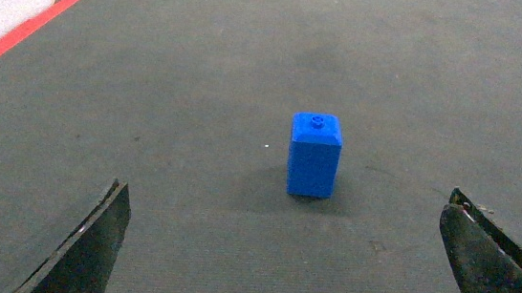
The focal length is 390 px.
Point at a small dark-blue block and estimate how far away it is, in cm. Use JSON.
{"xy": [316, 139], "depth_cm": 34.5}
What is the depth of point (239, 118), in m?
0.491
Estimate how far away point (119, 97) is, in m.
0.526
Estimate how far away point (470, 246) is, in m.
0.090
